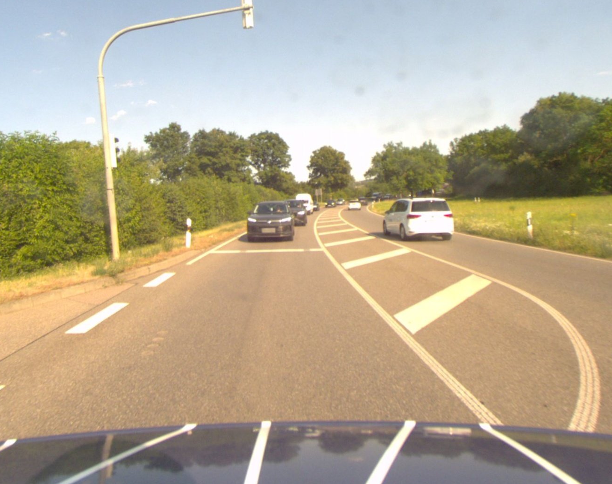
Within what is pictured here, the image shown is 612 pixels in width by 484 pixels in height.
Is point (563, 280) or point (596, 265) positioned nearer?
point (563, 280)

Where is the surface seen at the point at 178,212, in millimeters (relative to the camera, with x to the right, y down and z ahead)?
(-6472, -1471, 20561)

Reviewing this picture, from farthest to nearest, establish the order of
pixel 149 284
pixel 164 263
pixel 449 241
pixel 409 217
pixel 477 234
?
pixel 477 234
pixel 409 217
pixel 449 241
pixel 164 263
pixel 149 284

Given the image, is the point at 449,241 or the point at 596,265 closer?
the point at 596,265

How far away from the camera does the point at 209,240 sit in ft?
60.9

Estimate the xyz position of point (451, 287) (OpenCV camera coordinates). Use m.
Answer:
(2.68, 0.84, 8.44)

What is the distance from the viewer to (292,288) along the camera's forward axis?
8.47 meters

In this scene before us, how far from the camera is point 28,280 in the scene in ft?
30.8

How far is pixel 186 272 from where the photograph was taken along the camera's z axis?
10.3 meters

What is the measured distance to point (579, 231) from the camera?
1501 centimetres

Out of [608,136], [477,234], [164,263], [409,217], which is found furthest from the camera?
[608,136]

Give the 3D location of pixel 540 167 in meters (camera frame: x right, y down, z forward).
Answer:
(42.85, -14.19, 82.86)

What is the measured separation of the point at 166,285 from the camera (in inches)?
346

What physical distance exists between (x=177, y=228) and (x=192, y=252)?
8681 mm

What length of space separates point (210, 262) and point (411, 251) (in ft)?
20.9

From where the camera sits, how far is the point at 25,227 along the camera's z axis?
991 centimetres

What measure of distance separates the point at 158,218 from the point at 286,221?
208 inches

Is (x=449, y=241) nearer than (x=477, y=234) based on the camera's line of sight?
Yes

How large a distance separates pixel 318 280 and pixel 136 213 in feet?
28.3

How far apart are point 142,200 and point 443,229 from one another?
10.9 metres

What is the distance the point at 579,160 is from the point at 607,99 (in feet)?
31.9

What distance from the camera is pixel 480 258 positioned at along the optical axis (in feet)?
40.2

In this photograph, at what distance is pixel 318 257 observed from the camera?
42.1ft
